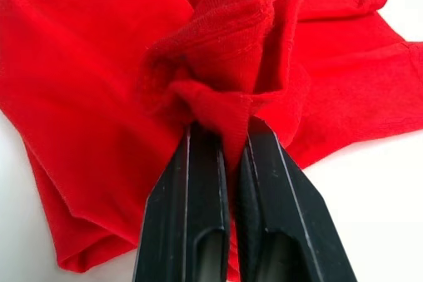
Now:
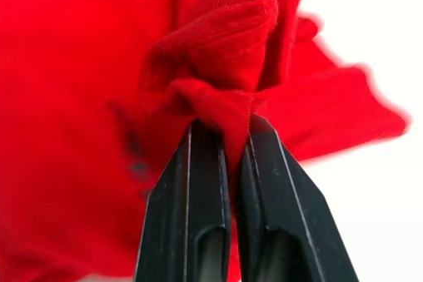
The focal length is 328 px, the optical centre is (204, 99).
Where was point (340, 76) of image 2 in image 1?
[400, 51]
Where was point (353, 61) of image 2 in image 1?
[411, 37]
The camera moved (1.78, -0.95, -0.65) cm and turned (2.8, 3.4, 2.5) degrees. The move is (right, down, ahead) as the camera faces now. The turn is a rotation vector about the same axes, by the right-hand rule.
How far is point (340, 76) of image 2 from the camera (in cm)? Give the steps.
In image 1: (400, 51)
Lens distortion: small
Without the rotation = (400, 51) rotated by (-2.8, -3.4, -2.5) degrees = (372, 61)
Shift in x = 372 - 340 = 32 px
Pixels from centre = 372 - 204 = 168 px
Depth = (focal length * move right - pixels from centre * move ahead) / shift = (328 * 1.78 - 168 * (-0.65)) / 32 = (583.84 - (-109.2)) / 32 = 693.04 / 32 = 21.7 cm
